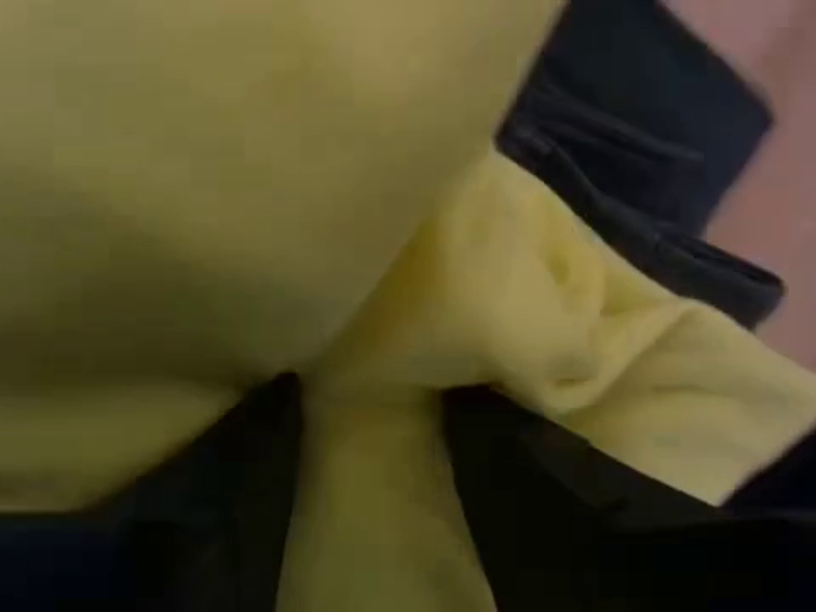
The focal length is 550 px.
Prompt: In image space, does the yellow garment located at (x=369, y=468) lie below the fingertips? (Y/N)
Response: Y

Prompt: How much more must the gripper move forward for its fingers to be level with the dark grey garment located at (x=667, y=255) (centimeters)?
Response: Approximately 3.8 cm

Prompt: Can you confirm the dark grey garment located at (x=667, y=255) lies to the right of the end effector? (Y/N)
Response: Y

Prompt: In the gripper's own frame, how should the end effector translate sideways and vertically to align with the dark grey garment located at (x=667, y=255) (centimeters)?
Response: 7.5 cm to the right; 2.2 cm up

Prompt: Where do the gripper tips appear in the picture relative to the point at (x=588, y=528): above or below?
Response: Above

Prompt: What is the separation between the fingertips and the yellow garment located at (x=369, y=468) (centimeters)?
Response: Approximately 1.2 cm

